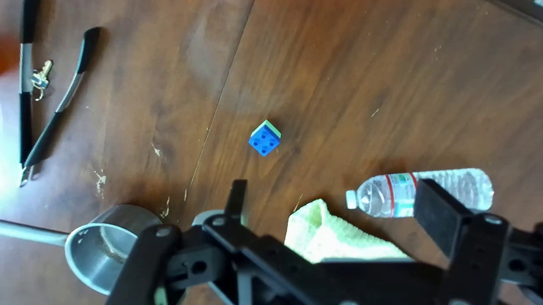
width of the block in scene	3.9 cm
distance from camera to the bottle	43.9 cm
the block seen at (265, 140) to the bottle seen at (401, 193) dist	20.6 cm
